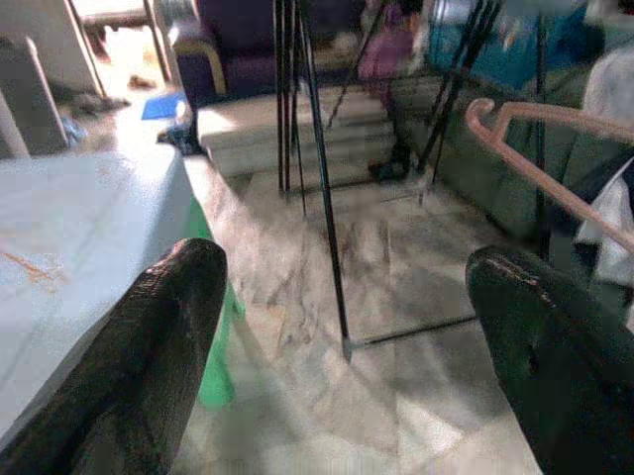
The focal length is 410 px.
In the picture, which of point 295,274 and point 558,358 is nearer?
point 558,358

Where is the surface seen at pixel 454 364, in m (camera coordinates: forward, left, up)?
(0.945, -0.315, -0.305)

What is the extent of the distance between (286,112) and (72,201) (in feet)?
3.242

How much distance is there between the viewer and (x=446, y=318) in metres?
1.061

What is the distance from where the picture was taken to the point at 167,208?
0.268m

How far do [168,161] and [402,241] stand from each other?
1.081 m

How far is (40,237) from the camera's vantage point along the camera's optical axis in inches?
9.76

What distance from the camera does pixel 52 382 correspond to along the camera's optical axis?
0.058m

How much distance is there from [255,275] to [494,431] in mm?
733

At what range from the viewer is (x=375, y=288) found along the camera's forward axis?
45.59 inches

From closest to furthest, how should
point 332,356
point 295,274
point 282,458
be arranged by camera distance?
point 282,458 → point 332,356 → point 295,274

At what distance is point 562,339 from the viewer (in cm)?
6.6

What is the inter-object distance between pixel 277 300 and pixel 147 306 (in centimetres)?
108.2

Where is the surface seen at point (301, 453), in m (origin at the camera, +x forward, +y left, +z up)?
(0.801, 0.036, -0.436)

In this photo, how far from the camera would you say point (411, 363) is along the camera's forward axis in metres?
0.951

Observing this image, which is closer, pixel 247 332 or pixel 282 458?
pixel 282 458

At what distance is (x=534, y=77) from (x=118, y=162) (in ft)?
3.782

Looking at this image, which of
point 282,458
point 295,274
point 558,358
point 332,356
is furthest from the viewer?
point 295,274

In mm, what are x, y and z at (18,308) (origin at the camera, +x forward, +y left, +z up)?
(201, 150, -37)

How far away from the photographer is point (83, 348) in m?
0.061

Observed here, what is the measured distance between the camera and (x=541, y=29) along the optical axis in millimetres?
941

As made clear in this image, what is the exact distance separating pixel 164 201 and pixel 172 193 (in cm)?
1.4

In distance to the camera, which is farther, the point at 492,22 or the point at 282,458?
the point at 492,22
